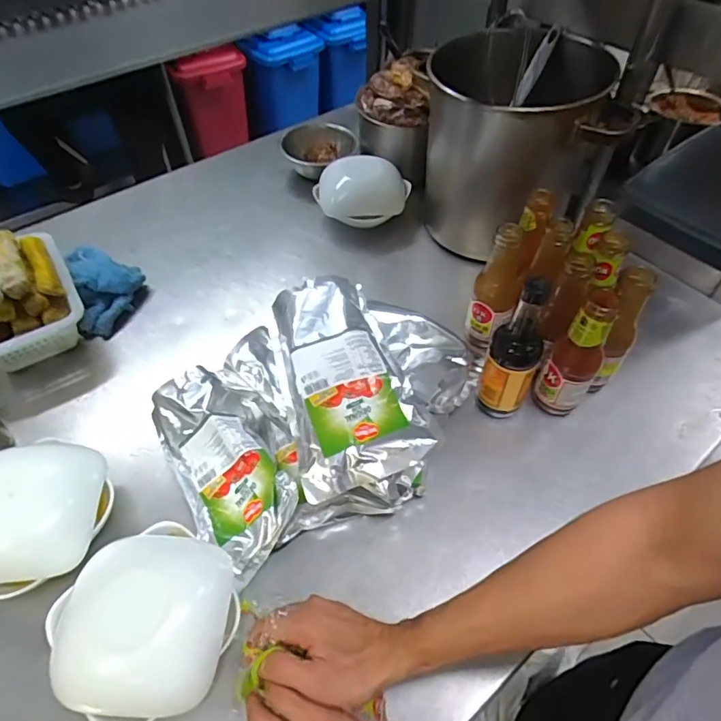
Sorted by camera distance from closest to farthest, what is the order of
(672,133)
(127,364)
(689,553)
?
(689,553) < (127,364) < (672,133)

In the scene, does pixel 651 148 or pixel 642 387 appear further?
pixel 651 148

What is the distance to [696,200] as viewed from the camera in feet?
2.668

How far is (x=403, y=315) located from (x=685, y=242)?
0.504m

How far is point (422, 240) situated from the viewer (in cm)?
87.3

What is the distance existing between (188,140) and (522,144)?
156.0 centimetres

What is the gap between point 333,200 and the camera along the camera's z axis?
872 millimetres

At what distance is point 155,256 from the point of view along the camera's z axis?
850 millimetres

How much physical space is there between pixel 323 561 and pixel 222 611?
0.120 m

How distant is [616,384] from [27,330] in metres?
0.804

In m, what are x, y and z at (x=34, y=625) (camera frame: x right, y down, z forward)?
(-0.314, 0.255, 0.485)

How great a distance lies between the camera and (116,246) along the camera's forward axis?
0.862 metres

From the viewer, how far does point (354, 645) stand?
0.426 meters

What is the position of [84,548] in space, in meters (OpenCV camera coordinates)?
(-0.281, 0.192, 0.514)

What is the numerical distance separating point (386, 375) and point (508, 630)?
27.4cm

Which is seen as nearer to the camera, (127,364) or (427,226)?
(127,364)

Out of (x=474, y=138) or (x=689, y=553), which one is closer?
(x=689, y=553)

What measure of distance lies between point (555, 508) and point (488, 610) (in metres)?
0.230

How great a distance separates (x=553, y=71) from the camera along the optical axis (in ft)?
2.622

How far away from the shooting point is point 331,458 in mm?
521

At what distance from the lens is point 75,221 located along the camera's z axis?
33.16 inches

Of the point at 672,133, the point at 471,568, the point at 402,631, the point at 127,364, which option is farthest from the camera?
the point at 672,133

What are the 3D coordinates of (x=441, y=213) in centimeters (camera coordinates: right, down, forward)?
(14.6, -26.3, 90.2)
